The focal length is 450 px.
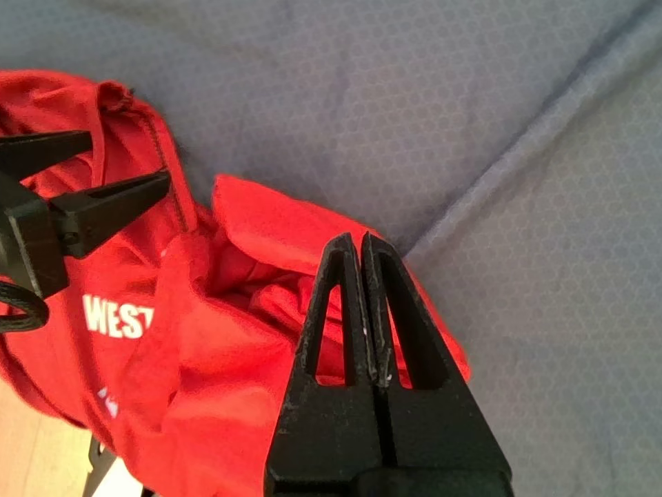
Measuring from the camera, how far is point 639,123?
0.718ft

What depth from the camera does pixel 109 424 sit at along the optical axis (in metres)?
0.307

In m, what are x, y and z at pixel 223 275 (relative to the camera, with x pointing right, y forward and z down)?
(-0.063, 0.258, 0.016)

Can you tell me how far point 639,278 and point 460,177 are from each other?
10.5 cm

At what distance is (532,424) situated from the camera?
0.839 feet

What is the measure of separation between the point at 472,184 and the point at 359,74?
0.086m

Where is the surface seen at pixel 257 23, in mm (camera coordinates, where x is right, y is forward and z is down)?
(-42, 251, -127)

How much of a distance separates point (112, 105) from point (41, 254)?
102 mm

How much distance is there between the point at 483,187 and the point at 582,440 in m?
0.154

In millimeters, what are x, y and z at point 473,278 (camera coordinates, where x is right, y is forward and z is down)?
(79, 250, 17)

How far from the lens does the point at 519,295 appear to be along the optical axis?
0.246 meters

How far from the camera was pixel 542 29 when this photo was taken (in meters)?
0.221

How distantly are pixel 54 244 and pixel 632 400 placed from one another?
0.307 m

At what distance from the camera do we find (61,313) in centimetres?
29.2

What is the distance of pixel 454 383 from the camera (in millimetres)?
84

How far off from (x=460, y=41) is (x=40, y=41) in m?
0.264

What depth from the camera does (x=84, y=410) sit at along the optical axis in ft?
1.013

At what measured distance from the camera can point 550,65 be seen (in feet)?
0.731
